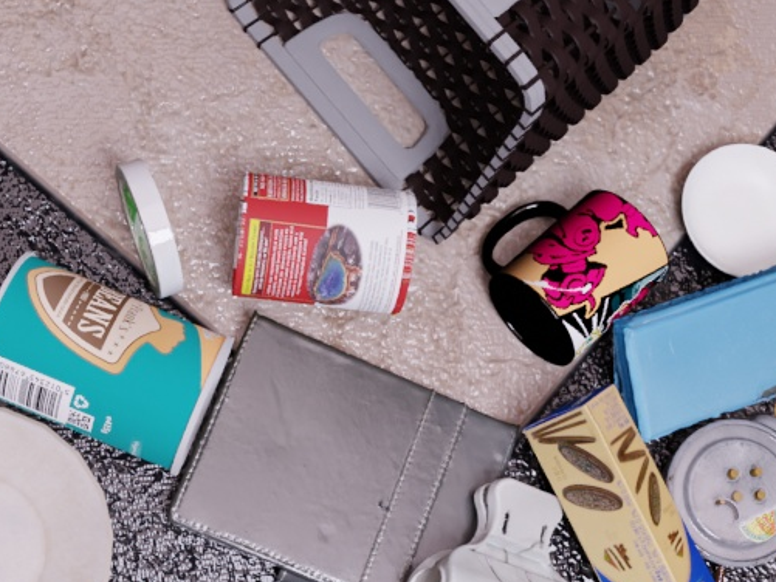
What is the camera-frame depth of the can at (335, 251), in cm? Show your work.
Edge pixels: (237, 233), (414, 255)
Physical span across the line of sight ≈ 12.2 cm
Apparent span = √((414 − 237)² + (255 − 233)²) = 178 px
Focal length ≈ 1420 px
Depth = focal length × physical span / apparent span = 1420 × 12.2 / 178 = 97.3 cm
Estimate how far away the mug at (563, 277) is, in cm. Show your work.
Edge pixels: (503, 321), (629, 202)
Physical span across the line of sight ≈ 12.4 cm
Apparent span = √((629 − 503)² + (321 − 202)²) = 173 px
Depth = focal length × physical span / apparent span = 1420 × 12.4 / 173 = 101.8 cm
